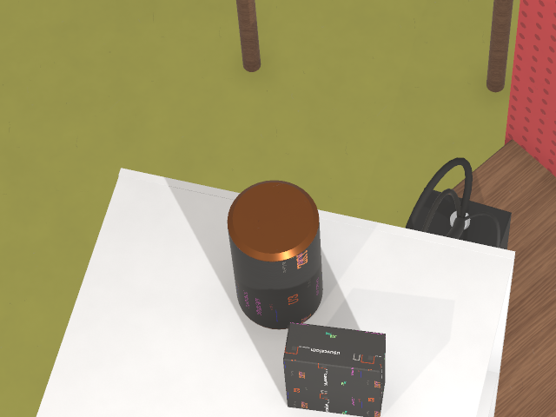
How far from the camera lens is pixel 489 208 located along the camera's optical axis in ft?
7.10

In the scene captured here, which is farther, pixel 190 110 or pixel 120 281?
pixel 190 110

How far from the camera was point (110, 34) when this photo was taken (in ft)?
10.59

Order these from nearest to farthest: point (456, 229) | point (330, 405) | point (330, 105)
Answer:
point (330, 405) < point (456, 229) < point (330, 105)

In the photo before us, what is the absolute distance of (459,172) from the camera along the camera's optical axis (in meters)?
3.08

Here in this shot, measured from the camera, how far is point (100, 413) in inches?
60.03

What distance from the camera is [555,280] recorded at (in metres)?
2.29

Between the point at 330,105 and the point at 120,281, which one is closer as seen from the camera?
the point at 120,281

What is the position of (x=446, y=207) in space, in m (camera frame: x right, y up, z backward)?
(0.179, 0.001, -2.166)

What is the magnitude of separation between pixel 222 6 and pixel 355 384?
6.043ft

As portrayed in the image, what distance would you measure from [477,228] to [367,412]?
0.68 m

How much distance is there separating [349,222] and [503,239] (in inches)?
23.44

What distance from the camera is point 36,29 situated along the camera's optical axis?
3.24 metres

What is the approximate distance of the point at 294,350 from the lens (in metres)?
1.45

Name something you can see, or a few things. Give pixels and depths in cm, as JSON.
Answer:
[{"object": "box", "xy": [334, 369], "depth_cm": 144.6}]

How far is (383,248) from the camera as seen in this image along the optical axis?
1.58 m

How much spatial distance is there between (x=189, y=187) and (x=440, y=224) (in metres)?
0.59

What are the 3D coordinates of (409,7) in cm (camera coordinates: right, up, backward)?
(20.8, 31.8, -322.8)
